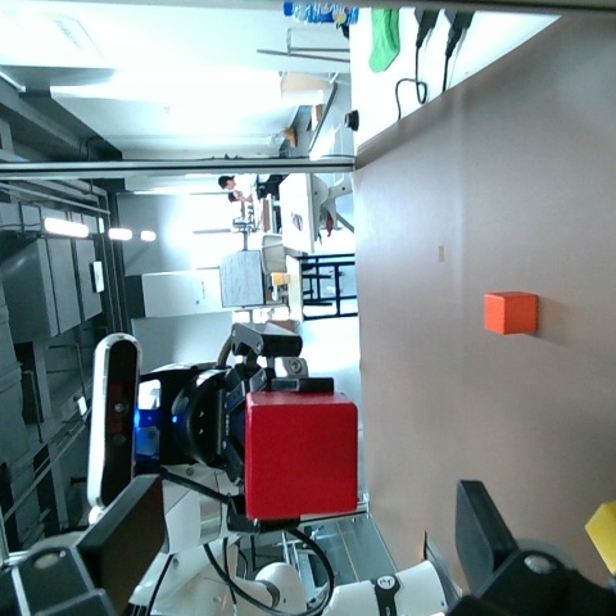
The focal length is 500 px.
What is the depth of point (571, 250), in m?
0.561
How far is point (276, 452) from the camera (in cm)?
20.0
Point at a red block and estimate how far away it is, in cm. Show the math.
Pixel: (302, 435)
Endpoints: (245, 455), (357, 455)
Apparent size = 357 - 245 = 112 px
True size ≈ 4.5 cm
Depth = focal length * true size / apparent size = 500 * 4.5 / 112 = 20.1 cm
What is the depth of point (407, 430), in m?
1.198
